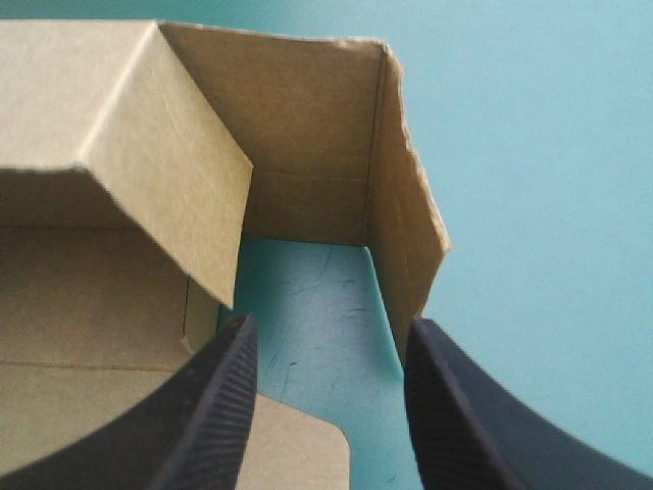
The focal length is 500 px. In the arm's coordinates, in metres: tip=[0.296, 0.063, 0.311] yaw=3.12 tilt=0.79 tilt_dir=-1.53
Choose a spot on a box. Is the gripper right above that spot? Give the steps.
Box: pixel (130, 264)
Where the gripper would land: (344, 415)
Error right in the picture ≈ -0.152 m
Error up in the picture ≈ 0.096 m
Picture right, in the arm's axes = (cos(yaw), sin(yaw)) = (cos(3.12), sin(3.12)) = (-1.000, 0.022)
Picture up, in the arm's axes = (-sin(yaw), cos(yaw)) = (-0.022, -1.000)
Move = error right × picture right + error up × picture up = -0.152 × (-1.000, 0.022) + 0.096 × (-0.022, -1.000) = (0.150, -0.099) m
Goal = tip + move = (0.296, 0.063) + (0.150, -0.099) = (0.446, -0.036) m
Length of the move = √(0.150² + (-0.099)²) = 0.180 m
Lined up (within 0.02 m)? 0.180 ≥ 0.02, so no
